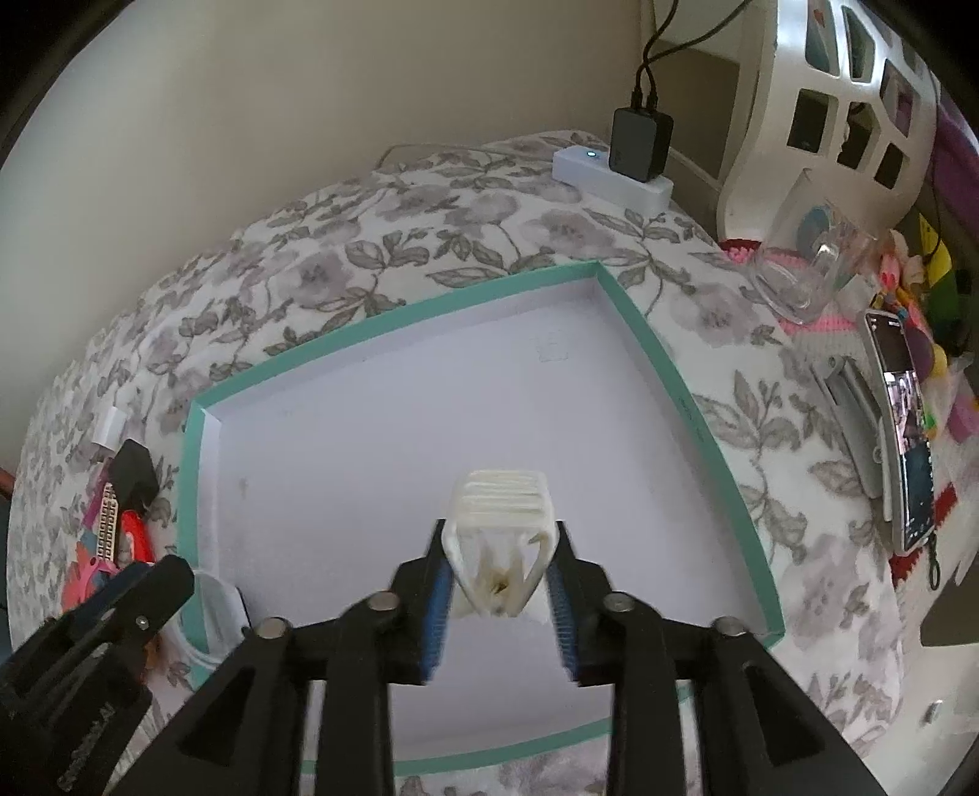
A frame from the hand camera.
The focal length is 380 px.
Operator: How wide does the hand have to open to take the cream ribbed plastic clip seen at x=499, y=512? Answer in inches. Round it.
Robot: Just about 1 inch.
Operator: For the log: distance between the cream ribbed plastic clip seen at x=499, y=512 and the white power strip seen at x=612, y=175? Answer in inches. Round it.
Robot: They're about 13 inches apart.
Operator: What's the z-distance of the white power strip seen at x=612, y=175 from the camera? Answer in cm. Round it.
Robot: Its depth is about 27 centimeters.
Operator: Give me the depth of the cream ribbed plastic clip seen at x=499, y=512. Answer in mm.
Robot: 100 millimeters.
